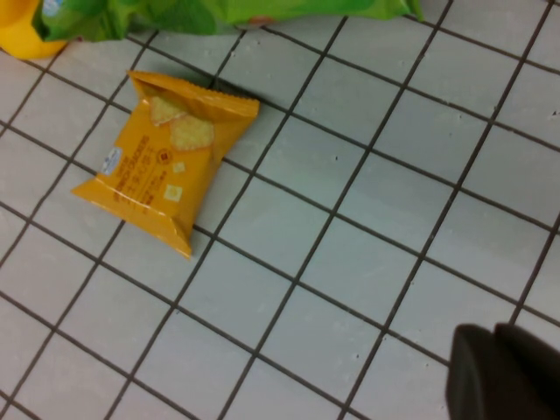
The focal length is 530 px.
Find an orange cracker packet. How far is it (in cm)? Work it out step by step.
Pixel: (184, 126)
Opposite edges: (131, 222), (196, 86)
Apparent span = √((196 - 131)² + (222 - 86)²) = 151 px
Actual span ≈ 7.7 cm
Distance = focal length · actual span / apparent span = 530 · 7.7 / 151 = 27.0 cm
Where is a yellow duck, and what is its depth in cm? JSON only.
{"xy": [20, 41], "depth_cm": 30.0}
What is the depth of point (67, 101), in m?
0.30
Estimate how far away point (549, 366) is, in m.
0.10
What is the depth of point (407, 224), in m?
0.26
